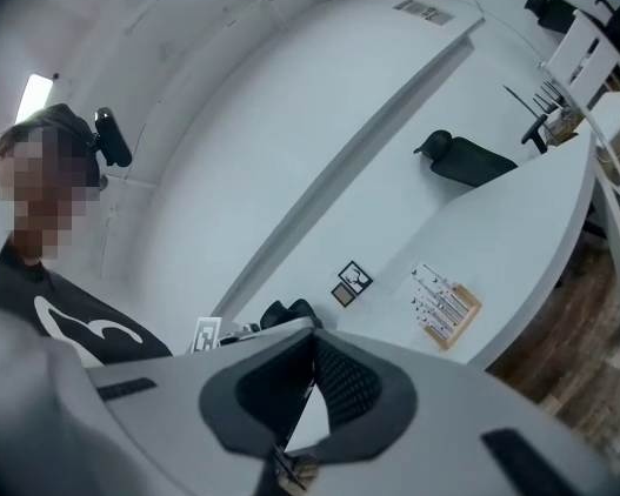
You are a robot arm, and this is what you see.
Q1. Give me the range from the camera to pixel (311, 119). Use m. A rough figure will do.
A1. roughly 1.03 m

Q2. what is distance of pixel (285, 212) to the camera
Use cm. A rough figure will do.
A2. roughly 112 cm

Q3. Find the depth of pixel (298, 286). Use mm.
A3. roughly 1256 mm

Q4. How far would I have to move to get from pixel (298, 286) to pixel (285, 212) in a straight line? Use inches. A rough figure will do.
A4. roughly 21 in

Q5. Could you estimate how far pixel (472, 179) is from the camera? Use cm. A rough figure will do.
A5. roughly 65 cm

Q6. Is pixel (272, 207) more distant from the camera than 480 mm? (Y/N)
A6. Y

